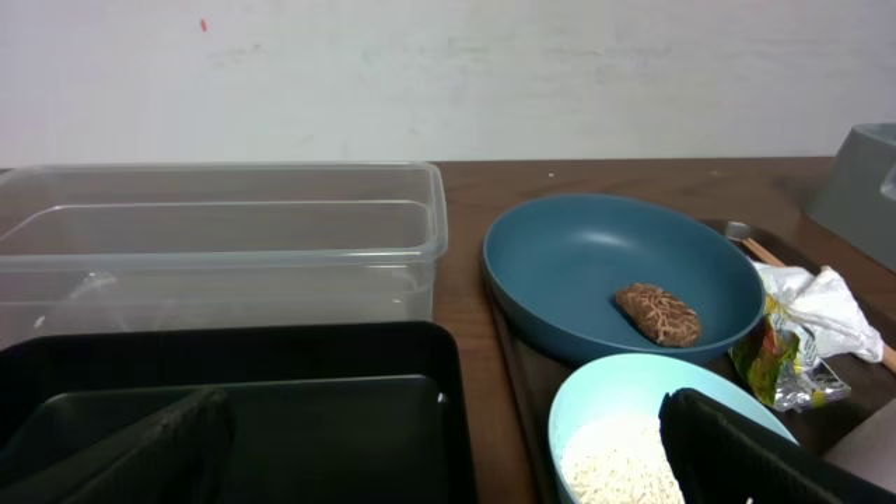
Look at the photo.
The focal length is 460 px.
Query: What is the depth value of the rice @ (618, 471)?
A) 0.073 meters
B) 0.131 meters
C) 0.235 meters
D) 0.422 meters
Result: C)
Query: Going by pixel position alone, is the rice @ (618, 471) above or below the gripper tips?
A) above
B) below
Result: B)
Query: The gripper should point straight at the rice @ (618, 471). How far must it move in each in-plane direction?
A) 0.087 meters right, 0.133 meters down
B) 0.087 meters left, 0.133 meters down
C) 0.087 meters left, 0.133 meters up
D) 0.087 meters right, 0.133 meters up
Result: A)
